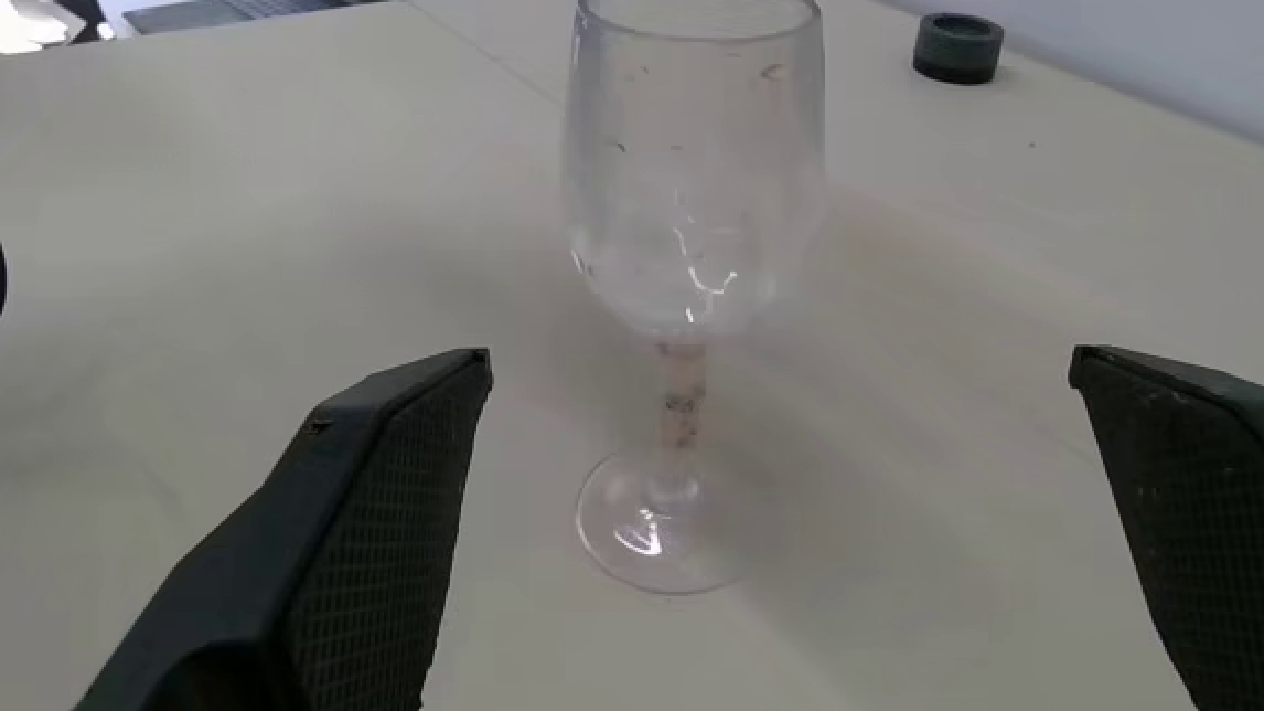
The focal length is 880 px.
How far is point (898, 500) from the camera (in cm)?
32.9
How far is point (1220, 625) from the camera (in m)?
0.075
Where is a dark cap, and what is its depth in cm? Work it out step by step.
Position in the image: (958, 45)
Edges: (916, 38), (997, 59)
Size in the image = √((997 − 916)² + (59 − 38)²) = 84 px
Actual size ≈ 6.3 cm
Distance from the camera = focal length × actual size / size in the image = 880 × 6.3 / 84 = 66.0 cm
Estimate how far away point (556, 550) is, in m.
0.301
